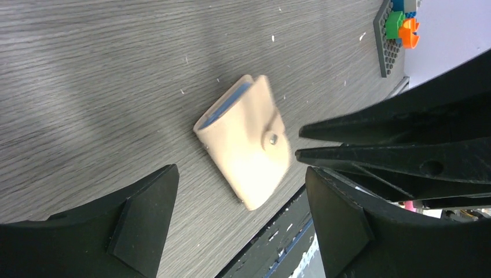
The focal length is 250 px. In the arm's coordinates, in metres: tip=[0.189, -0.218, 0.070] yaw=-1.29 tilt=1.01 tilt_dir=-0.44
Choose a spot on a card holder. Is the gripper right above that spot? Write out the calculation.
Card holder: at (239, 128)
Where the gripper would land: (184, 154)
Gap right in the image ≈ 0.037 m
Gap up in the image ≈ 0.019 m
Image right, in the arm's axes = (cos(yaw), sin(yaw)) = (cos(-1.29), sin(-1.29)) = (0.277, -0.961)
Image up, in the arm's axes = (-sin(yaw), cos(yaw)) = (0.961, 0.277)
Move = gap right × image right + gap up × image up = 0.037 × (0.277, -0.961) + 0.019 × (0.961, 0.277) = (0.029, -0.030) m
Target = tip + move = (0.189, -0.218) + (0.029, -0.030) = (0.218, -0.248) m
Length of the move = √(0.029² + (-0.030)²) = 0.042 m
Lined up (within 0.02 m)? 0.042 ≥ 0.02, so no
